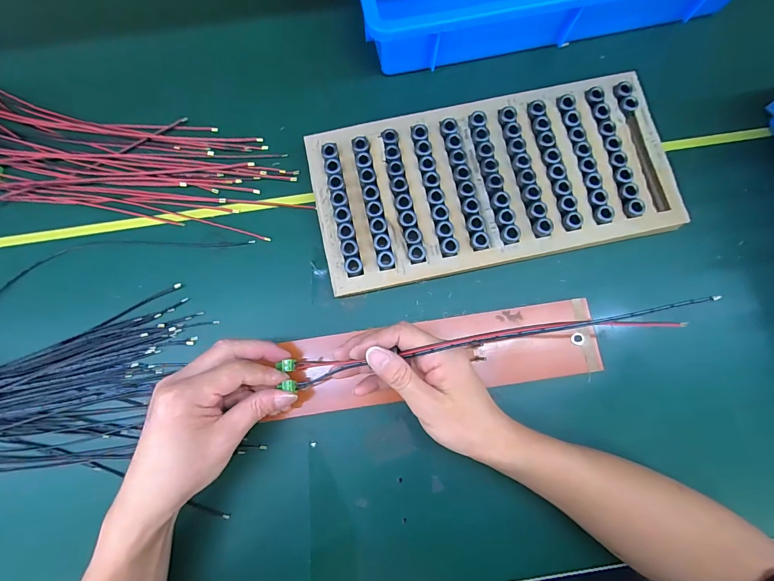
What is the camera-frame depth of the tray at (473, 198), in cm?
39.0
